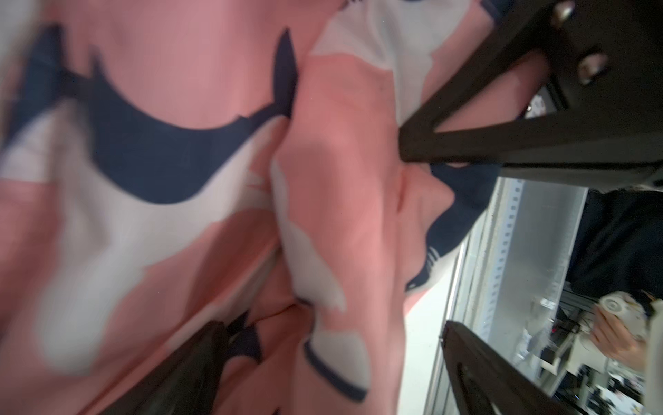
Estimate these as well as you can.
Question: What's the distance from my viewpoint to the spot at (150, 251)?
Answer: approx. 7.4 centimeters

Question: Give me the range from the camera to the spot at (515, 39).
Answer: approx. 8.6 centimeters

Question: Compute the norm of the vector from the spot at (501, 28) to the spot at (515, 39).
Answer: approx. 0.7 centimeters

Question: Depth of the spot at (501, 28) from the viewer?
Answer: approx. 8.7 centimeters

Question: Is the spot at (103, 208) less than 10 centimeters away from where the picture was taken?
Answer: yep

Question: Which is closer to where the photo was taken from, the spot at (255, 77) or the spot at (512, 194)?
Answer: the spot at (255, 77)

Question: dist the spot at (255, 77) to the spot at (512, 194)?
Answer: approx. 33.4 centimeters

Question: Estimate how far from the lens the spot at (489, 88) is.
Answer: approx. 9.0 centimeters

